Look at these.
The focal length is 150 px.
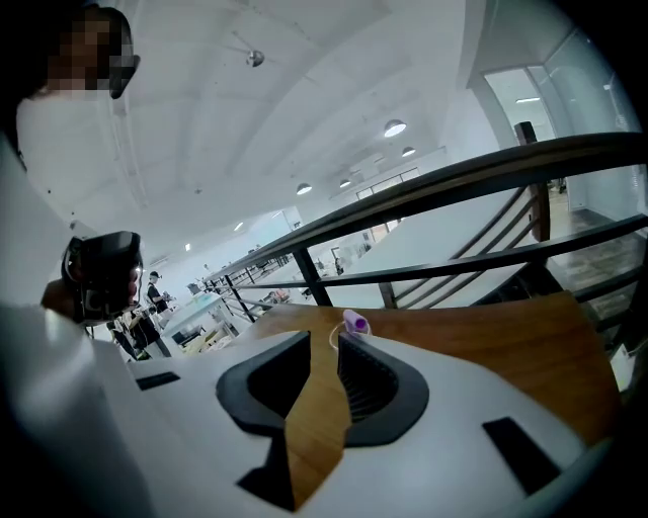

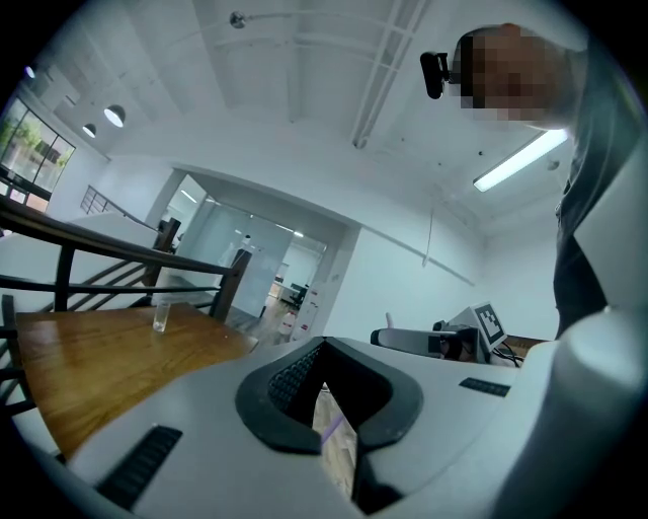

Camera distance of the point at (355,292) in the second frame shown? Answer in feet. 6.0 ft
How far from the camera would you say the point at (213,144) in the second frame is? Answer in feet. 6.2 ft
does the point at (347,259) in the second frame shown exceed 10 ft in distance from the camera no
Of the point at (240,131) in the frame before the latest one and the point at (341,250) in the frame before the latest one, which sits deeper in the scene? the point at (341,250) in the frame before the latest one
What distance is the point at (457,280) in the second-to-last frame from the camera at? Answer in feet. 5.4 ft
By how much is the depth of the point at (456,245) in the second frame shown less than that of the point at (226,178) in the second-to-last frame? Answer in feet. 6.6 ft
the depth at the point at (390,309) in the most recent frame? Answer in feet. 6.1 ft
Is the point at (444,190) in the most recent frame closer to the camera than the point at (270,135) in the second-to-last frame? yes
